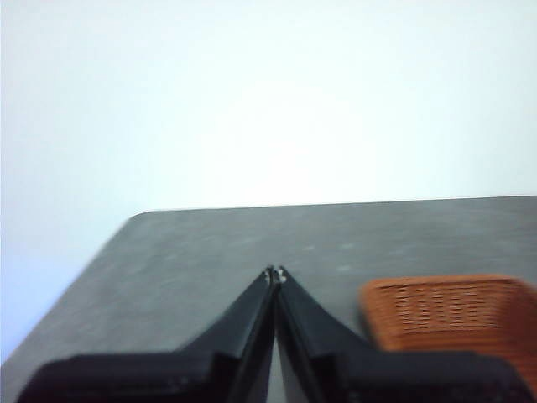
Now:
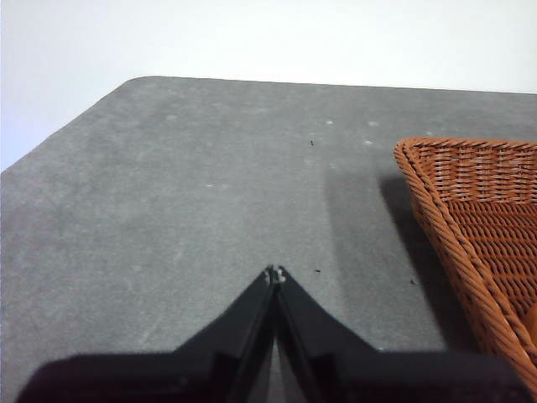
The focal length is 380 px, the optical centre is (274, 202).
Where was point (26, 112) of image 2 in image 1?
[36, 251]
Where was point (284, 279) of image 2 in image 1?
on the gripper
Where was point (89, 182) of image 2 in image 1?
[102, 341]
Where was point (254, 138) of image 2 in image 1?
[244, 273]
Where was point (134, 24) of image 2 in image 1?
[135, 172]
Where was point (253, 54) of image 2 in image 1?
[239, 187]
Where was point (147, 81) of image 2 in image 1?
[146, 218]
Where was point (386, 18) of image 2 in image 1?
[348, 150]
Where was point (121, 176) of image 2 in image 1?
[129, 331]
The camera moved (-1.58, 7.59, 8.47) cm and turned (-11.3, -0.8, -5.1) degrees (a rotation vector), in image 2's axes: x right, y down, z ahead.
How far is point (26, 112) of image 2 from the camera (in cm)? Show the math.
Same point in image 1: (36, 251)
Lens distortion: small
Without the rotation = (36, 251) rotated by (11.3, 0.8, 5.1) degrees = (43, 155)
Parallax in y = 155 − 112 = 43 px
Pixels from centre = 155 − 202 = -47 px
Depth = (focal length × move down − pixels from centre × move ahead) ÷ parallax = (380 × 7.59 − (-47) × 8.47) ÷ 43 = (2884.2 − (-398.09)) ÷ 43 = 3282.29 ÷ 43 = 76.3 cm
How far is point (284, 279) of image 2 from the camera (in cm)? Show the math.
Same point in image 1: it moves with the camera, so can't triangulate
Estimated depth ≈ 11.9 cm
